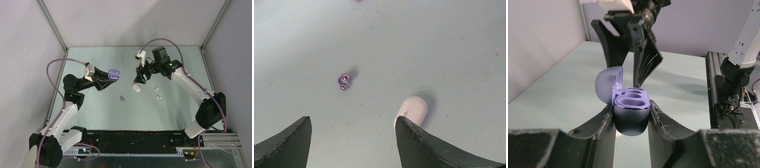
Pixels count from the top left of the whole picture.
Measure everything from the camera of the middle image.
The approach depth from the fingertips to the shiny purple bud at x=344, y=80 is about 0.184 m.
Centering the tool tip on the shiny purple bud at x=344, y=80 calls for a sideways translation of 0.018 m to the left.
